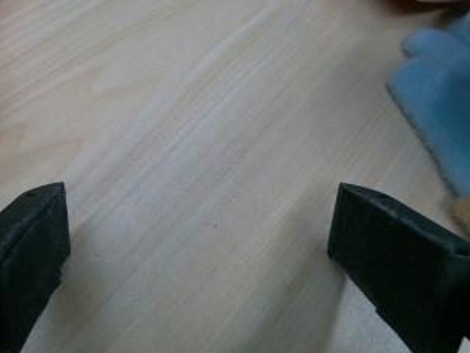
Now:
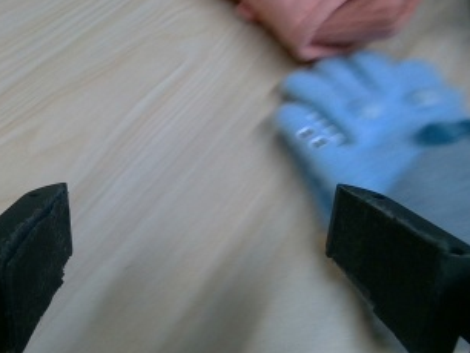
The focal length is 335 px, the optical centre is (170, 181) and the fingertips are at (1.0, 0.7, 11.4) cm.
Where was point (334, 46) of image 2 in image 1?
out of view
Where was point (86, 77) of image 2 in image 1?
[157, 16]
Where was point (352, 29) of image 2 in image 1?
out of view
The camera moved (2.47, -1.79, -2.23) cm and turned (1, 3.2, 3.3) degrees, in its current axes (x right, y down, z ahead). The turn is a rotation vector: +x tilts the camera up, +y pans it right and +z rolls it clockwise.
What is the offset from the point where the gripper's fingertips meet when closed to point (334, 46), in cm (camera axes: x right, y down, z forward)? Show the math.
Same point in image 1: out of view, so can't triangulate
Estimated depth ≈ 17.2 cm
Right of the camera = (x − centre x) × depth / focal length = (334 − 170) × 17.2 / 335 = 8.4 cm
Down from the camera = (y − centre y) × depth / focal length = (46 − 181) × 17.2 / 335 = -6.9 cm
From the fingertips = (right, down, depth) − fingertips = (8.4, -6.9, 17.2) − (1.0, 0.7, 11.4) = (7.4, -7.6, 5.8) cm
Between the fingers? no
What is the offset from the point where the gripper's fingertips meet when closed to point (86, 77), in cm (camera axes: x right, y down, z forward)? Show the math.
Same point in image 1: (157, 16)
Lens distortion: small
Without the rotation = (157, 16) rotated by (-1, -3.2, -3.3) degrees = (129, 24)
Disparity in y = 24 − 77 = -53 px
Pixels from centre = 24 − 181 = -157 px
Depth = (focal length × move down − pixels from centre × move ahead) / disparity = (335 × (-1.79) − (-157) × (-2.23)) / (-53) = (-599.65 − 350.11) / (-53) = -949.76 / (-53) = 17.9 cm
Right of the camera = (x − centre x) × depth / focal length = (86 − 170) × 17.9 / 335 = -4.5 cm
Down from the camera = (y − centre y) × depth / focal length = (77 − 181) × 17.9 / 335 = -5.6 cm
From the fingertips = (right, down, depth) − fingertips = (-4.5, -5.6, 17.9) − (1.0, 0.7, 11.4) = (-5.5, -6.3, 6.5) cm
Between the fingers? no
